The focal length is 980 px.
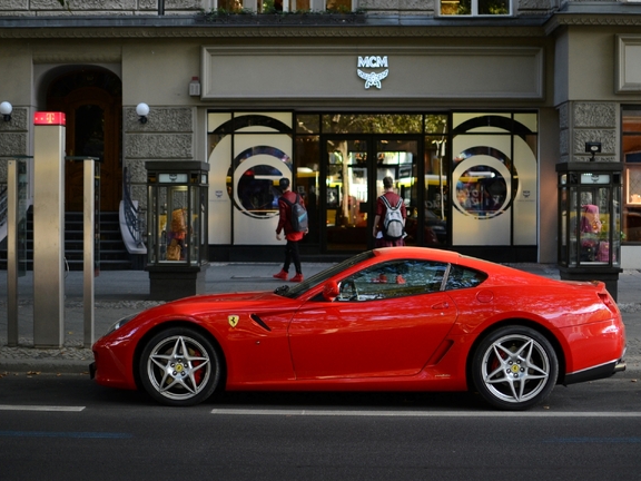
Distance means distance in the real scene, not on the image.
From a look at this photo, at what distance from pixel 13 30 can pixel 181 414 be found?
1460 centimetres

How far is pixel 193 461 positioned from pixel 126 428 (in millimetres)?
1103

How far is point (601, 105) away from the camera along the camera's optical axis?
18793 mm

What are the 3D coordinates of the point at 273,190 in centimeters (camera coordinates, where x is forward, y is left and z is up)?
(2051, 99, 103)

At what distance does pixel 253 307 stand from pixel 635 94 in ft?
43.6

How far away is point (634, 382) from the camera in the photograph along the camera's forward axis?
8.95m

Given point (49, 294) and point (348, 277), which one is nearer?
point (348, 277)

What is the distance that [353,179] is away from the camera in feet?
68.1

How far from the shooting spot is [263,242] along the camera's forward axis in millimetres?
20595

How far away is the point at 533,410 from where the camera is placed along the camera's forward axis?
7628mm

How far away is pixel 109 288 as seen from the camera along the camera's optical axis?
1565 centimetres

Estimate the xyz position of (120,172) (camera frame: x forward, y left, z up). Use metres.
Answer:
(21.78, 4.42, 1.51)

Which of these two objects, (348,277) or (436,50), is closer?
(348,277)

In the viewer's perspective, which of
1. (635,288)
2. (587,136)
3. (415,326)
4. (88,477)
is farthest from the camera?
(587,136)

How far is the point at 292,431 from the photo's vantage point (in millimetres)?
6929

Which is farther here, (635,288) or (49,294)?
(635,288)

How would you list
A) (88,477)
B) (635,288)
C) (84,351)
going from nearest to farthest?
(88,477)
(84,351)
(635,288)

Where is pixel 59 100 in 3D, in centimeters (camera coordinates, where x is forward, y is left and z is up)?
(2179, 577, 309)

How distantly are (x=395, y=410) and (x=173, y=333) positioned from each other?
72.1 inches

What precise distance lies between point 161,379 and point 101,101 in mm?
15179

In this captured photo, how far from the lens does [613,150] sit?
18.9 metres

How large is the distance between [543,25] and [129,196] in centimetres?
902

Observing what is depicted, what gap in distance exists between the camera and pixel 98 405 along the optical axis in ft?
25.6
